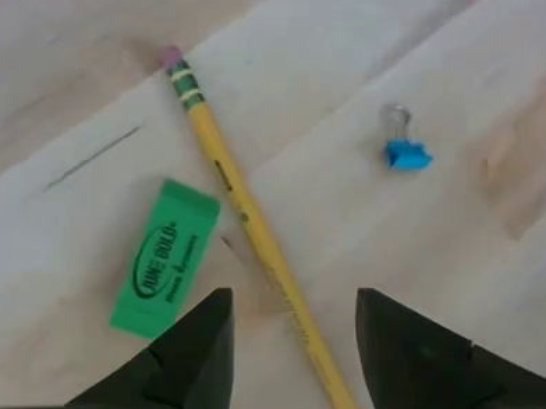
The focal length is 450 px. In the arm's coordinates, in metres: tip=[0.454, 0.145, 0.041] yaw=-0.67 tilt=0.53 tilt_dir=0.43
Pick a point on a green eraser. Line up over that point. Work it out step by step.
Green eraser: pixel (165, 255)
Going straight down, the gripper lands at: (260, 298)
Offset right in the image ~ -0.032 m
Offset up in the image ~ 0.013 m
Image right, in the arm's axes = (cos(yaw), sin(yaw)) = (cos(-0.67), sin(-0.67)) = (0.784, -0.621)
Image up, in the arm's axes = (-sin(yaw), cos(yaw)) = (0.621, 0.784)
Move = offset right * image right + offset up * image up = -0.032 * (0.784, -0.621) + 0.013 * (0.621, 0.784) = (-0.017, 0.030) m
Goal = tip + move = (0.454, 0.145) + (-0.017, 0.030) = (0.437, 0.175) m
Distance to move = sqrt((-0.017)**2 + 0.030**2) = 0.034 m
Lined up to begin with (within 0.02 m)? 0.034 >= 0.02, so no
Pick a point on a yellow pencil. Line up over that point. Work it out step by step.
Yellow pencil: pixel (259, 242)
Going straight down, the gripper lands at: (260, 298)
Offset right in the image ~ -0.001 m
Offset up in the image ~ 0.019 m
Image right, in the arm's axes = (cos(yaw), sin(yaw)) = (cos(-0.67), sin(-0.67)) = (0.784, -0.621)
Image up, in the arm's axes = (-sin(yaw), cos(yaw)) = (0.621, 0.784)
Move = offset right * image right + offset up * image up = -0.001 * (0.784, -0.621) + 0.019 * (0.621, 0.784) = (0.011, 0.016) m
Goal = tip + move = (0.454, 0.145) + (0.011, 0.016) = (0.465, 0.161) m
Distance to move = sqrt(0.011**2 + 0.016**2) = 0.019 m
Lined up to begin with (within 0.02 m)? 0.019 < 0.02, so yes
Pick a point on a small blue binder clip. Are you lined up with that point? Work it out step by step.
Small blue binder clip: pixel (407, 152)
Going straight down, the gripper lands at: (260, 298)
Offset right in the image ~ 0.052 m
Offset up in the image ~ 0.052 m
Image right, in the arm's axes = (cos(yaw), sin(yaw)) = (cos(-0.67), sin(-0.67)) = (0.784, -0.621)
Image up, in the arm's axes = (-sin(yaw), cos(yaw)) = (0.621, 0.784)
Move = offset right * image right + offset up * image up = 0.052 * (0.784, -0.621) + 0.052 * (0.621, 0.784) = (0.073, 0.008) m
Goal = tip + move = (0.454, 0.145) + (0.073, 0.008) = (0.527, 0.153) m
Distance to move = sqrt(0.073**2 + 0.008**2) = 0.073 m
Lined up (within 0.02 m)? 0.073 >= 0.02, so no
